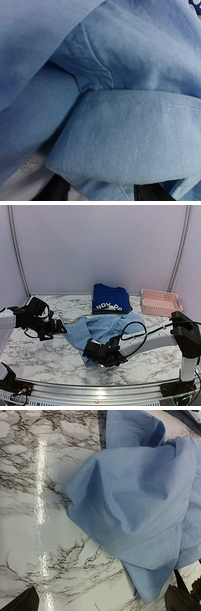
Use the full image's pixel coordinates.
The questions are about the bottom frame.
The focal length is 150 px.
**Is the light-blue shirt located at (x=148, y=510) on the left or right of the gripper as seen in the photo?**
Right

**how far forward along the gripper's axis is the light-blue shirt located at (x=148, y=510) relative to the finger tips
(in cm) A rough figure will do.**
6 centimeters

